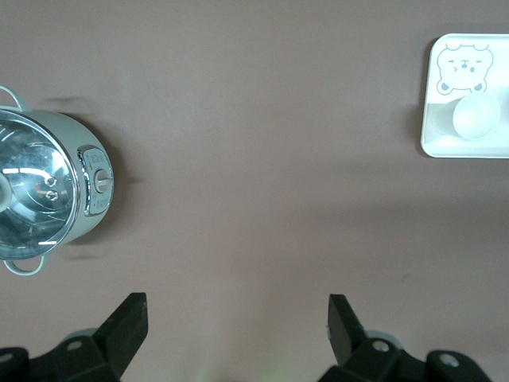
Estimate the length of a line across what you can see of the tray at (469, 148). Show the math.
Real size ≈ 22.5 cm
Edge pixels: (464, 33), (464, 157)
Size in pixels = 157 − 33 = 124 px
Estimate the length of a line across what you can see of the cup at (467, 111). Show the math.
Real size ≈ 7.2 cm
Edge pixels: (467, 95), (467, 139)
Size in pixels = 139 − 95 = 44 px
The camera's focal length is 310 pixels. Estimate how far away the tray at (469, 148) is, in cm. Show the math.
Depth = focal length × real size / size in pixels = 310 × 22.5 / 124 = 56.2 cm
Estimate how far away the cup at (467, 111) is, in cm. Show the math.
Depth = focal length × real size / size in pixels = 310 × 7.2 / 44 = 50.7 cm
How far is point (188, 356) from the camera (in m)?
0.685
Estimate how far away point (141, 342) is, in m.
0.145
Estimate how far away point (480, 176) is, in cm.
60.8
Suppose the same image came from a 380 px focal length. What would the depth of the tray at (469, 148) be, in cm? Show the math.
Depth = focal length × real size / size in pixels = 380 × 22.5 / 124 = 69.0 cm
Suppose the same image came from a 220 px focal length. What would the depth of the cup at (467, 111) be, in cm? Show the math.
Depth = focal length × real size / size in pixels = 220 × 7.2 / 44 = 36.0 cm
